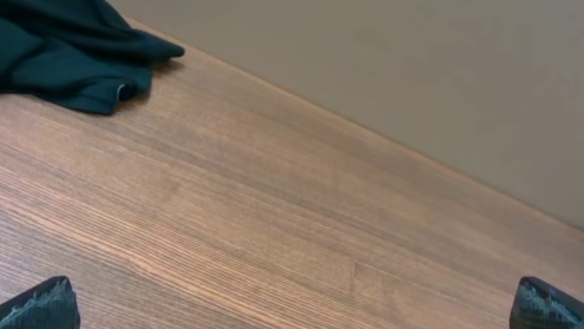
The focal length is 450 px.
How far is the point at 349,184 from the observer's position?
0.490 metres

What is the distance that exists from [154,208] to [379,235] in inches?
8.48

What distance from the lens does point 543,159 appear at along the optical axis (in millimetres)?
618

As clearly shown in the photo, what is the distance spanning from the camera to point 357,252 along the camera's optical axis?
0.404 meters

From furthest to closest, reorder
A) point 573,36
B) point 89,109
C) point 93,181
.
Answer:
point 573,36 → point 89,109 → point 93,181

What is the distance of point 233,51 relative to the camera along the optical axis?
60.2cm

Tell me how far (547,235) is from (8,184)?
24.62 inches

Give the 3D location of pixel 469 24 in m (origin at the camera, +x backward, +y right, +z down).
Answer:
(-0.534, 0.217, -0.171)

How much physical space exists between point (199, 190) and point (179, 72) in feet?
0.669

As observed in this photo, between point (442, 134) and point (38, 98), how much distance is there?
49.0 centimetres

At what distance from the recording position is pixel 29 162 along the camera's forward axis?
0.324 metres

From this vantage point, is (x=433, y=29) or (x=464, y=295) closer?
(x=464, y=295)

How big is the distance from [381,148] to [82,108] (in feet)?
1.212

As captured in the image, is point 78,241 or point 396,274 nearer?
point 78,241

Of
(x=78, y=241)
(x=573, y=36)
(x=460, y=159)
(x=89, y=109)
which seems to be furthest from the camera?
(x=460, y=159)

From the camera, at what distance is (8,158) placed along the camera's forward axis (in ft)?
1.041

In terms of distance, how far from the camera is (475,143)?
0.621 m

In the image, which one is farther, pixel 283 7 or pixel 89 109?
pixel 283 7

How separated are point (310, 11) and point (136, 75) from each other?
0.759 feet

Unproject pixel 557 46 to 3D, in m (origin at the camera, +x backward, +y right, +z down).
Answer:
(-0.531, 0.323, -0.144)

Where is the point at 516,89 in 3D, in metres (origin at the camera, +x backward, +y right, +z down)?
(-0.569, 0.291, -0.098)

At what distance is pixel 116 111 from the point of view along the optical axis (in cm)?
41.5

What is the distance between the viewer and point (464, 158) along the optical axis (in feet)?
2.094
